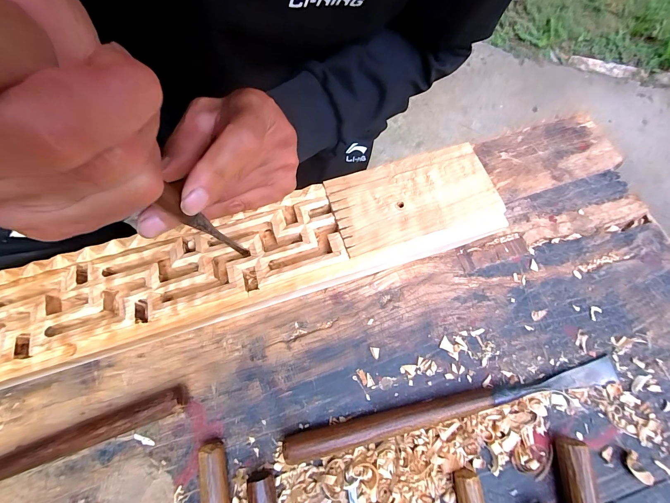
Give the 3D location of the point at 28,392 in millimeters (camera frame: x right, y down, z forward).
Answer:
(-230, 106, 225)

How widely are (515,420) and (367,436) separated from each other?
0.113 meters

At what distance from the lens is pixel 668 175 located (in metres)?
0.892

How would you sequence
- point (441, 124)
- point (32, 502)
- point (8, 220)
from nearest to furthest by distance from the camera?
point (8, 220), point (32, 502), point (441, 124)

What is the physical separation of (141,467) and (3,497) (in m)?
0.092

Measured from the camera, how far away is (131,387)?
22.8 centimetres

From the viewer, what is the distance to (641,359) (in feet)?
0.778

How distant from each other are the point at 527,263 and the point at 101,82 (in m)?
0.298

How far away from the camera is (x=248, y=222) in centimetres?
24.3

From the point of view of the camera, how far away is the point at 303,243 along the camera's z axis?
23.6 centimetres

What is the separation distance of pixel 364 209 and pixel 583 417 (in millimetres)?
225

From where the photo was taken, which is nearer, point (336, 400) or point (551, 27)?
point (336, 400)

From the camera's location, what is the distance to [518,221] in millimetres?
275

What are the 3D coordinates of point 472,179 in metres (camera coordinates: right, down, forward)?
(0.117, -0.061, 0.256)

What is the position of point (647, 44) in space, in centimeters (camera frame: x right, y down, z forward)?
(101.2, -67.0, 97.1)

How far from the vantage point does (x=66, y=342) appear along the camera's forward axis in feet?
0.693

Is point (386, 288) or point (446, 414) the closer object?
point (446, 414)

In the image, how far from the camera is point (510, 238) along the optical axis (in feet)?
0.882

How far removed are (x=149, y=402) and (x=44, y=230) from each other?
0.148 metres

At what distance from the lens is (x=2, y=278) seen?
0.228 m

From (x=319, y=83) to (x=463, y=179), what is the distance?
0.156 metres

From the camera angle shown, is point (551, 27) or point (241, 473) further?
point (551, 27)

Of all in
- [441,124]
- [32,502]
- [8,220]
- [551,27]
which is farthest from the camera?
[551,27]
